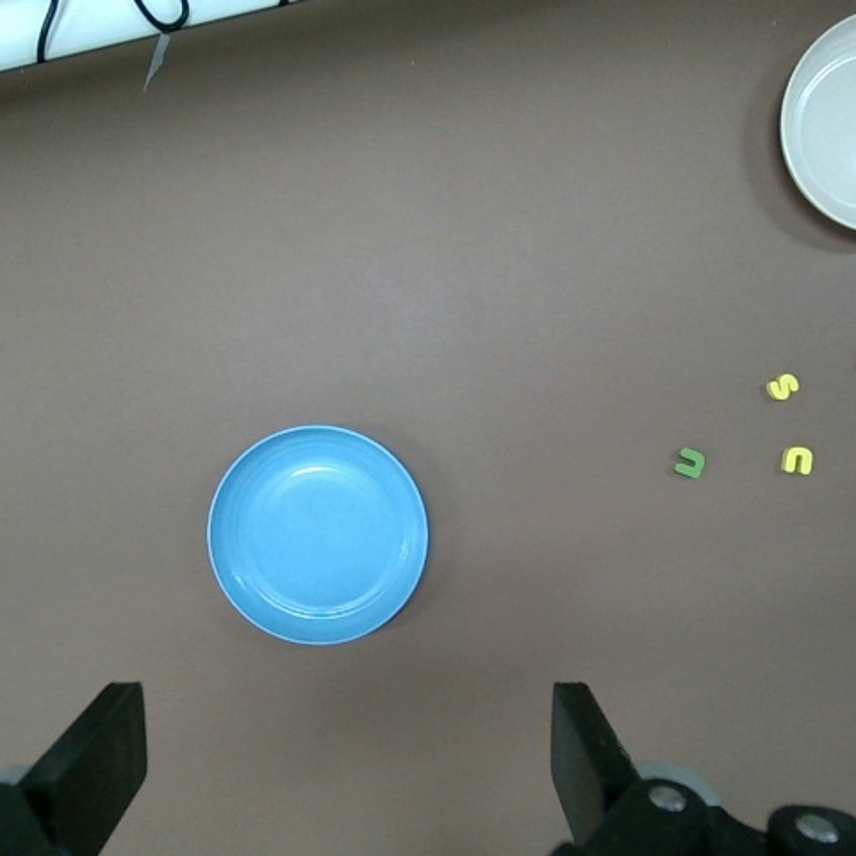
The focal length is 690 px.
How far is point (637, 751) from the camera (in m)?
0.643
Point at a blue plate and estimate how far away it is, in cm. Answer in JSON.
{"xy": [320, 525], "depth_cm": 63.4}
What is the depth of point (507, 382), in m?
0.634
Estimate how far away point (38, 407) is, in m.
0.641
